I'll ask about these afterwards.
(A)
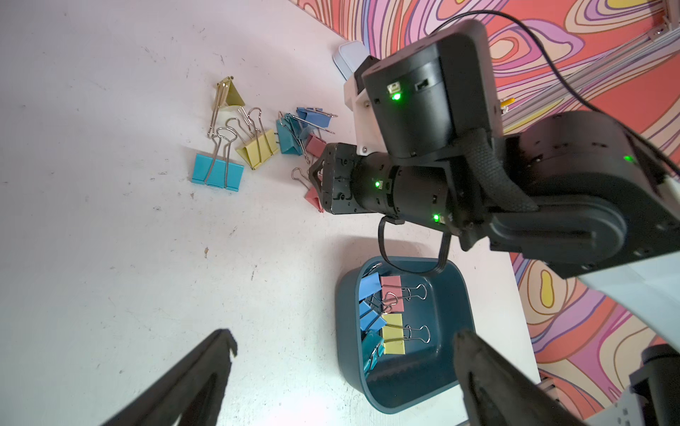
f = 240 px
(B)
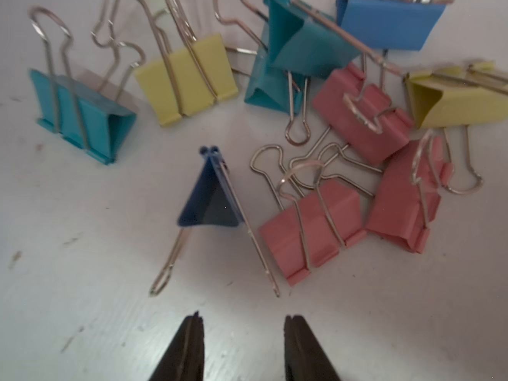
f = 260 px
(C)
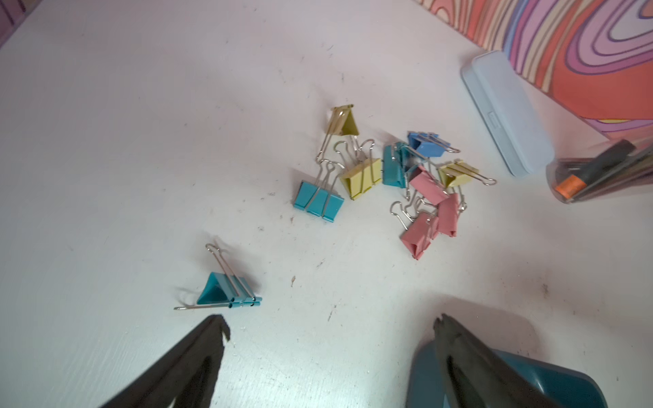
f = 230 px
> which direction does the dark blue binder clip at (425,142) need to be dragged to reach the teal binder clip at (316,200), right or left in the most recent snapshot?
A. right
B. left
B
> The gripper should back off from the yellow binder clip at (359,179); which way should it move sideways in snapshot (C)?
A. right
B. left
B
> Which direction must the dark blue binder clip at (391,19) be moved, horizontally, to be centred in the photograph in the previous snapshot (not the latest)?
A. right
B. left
B
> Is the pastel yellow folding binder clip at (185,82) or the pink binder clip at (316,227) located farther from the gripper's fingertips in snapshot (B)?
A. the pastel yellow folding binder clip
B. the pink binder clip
A
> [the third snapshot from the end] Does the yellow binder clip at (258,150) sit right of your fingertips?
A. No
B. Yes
A
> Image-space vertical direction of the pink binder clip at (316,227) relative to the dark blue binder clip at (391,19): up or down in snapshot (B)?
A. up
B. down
B
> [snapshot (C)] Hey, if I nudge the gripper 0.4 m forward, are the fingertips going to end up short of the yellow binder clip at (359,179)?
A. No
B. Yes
A
